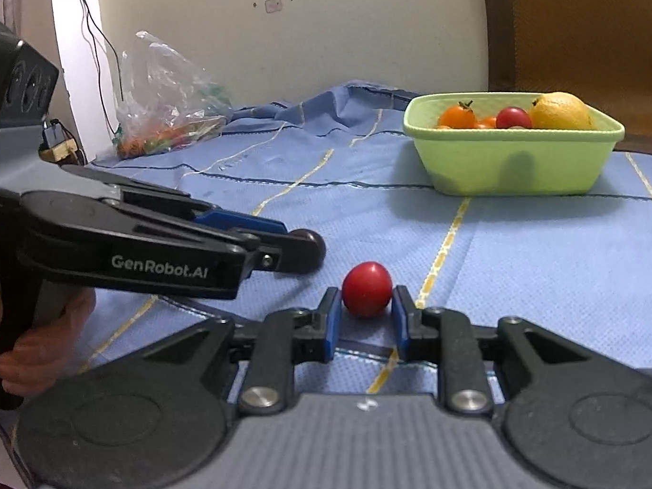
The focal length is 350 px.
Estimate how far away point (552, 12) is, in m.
0.359
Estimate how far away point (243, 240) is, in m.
0.134
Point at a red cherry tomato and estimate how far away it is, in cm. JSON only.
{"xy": [367, 289], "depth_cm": 13.5}
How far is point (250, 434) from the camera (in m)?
0.046
